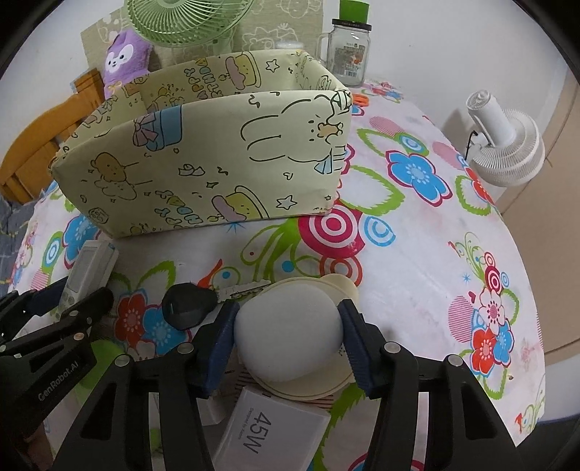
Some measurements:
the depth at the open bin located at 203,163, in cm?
10.7 cm
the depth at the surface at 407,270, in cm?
14.8 cm
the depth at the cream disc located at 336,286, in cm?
13.3 cm
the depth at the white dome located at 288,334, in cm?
9.9 cm
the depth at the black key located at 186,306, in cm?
13.0 cm
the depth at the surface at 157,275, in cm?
14.5 cm
